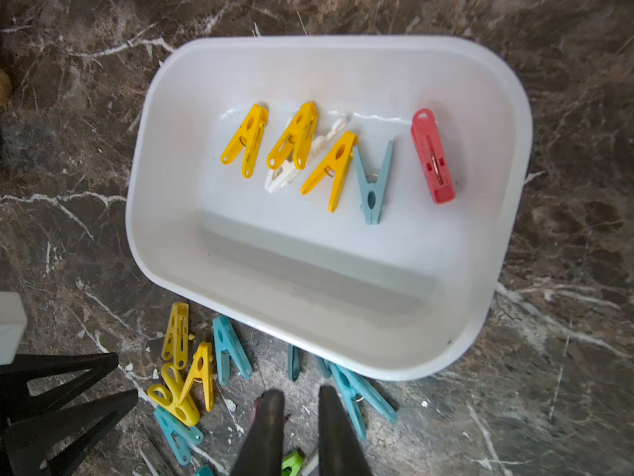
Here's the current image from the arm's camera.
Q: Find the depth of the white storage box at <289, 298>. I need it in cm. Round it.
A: 22
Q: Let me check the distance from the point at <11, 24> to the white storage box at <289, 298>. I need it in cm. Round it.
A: 56
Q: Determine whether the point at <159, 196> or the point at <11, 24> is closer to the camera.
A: point at <159, 196>
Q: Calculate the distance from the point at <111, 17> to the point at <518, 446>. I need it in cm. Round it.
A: 53
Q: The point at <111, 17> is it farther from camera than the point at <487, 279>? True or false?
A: True
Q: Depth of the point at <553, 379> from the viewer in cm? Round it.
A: 18
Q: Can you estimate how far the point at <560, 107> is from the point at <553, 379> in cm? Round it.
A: 15
